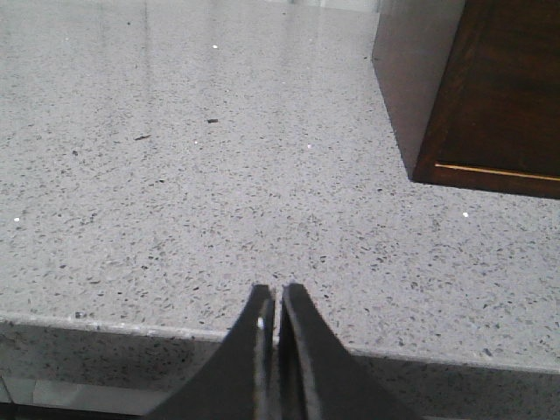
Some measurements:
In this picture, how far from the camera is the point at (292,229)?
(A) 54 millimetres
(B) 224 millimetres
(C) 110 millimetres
B
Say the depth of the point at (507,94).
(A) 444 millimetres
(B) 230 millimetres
B
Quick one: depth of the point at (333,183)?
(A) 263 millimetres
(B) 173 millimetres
A
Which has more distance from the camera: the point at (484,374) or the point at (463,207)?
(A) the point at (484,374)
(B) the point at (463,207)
B
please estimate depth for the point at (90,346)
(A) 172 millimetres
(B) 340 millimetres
A
